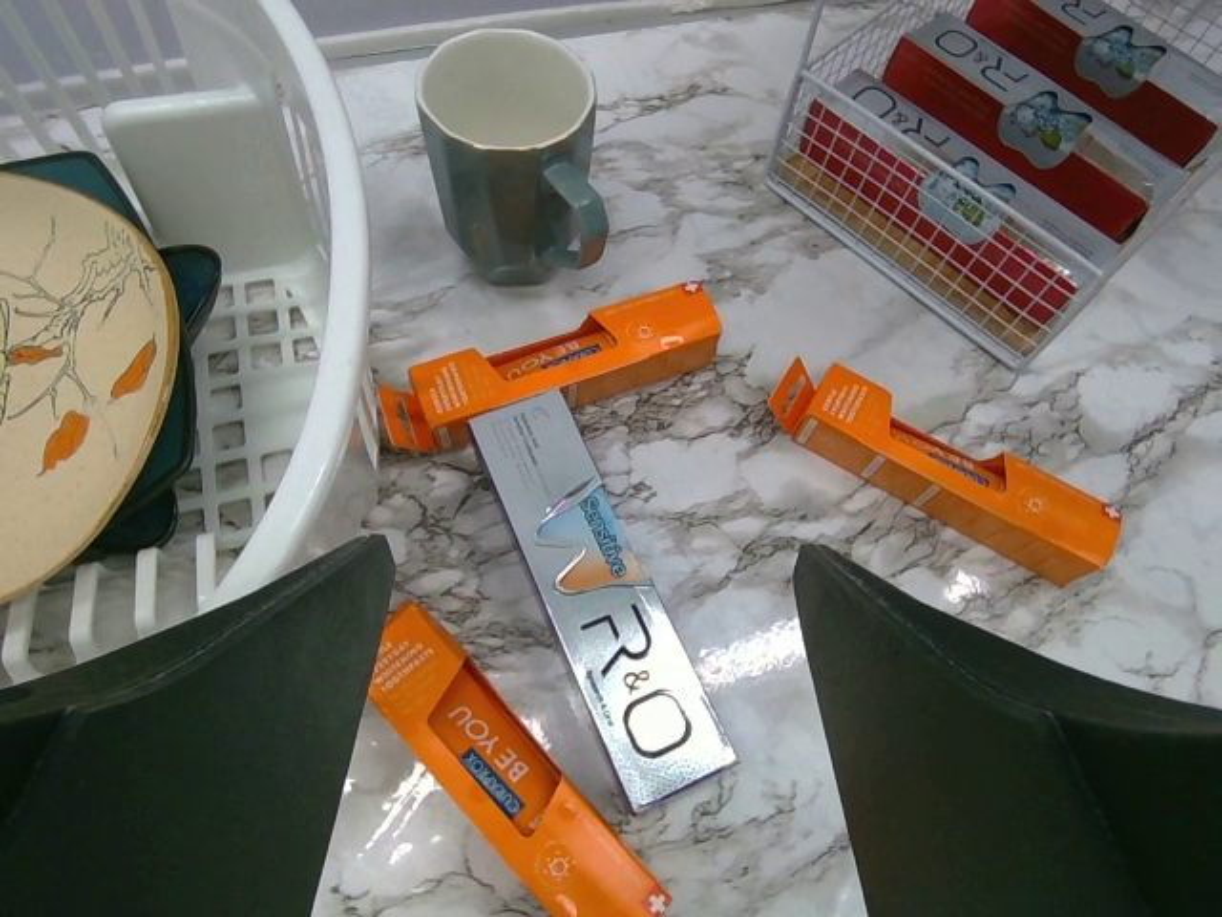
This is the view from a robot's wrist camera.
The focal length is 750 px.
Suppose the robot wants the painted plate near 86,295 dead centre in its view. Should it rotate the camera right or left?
left
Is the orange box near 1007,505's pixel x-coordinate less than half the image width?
no
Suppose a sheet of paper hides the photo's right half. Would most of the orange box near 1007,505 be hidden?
yes
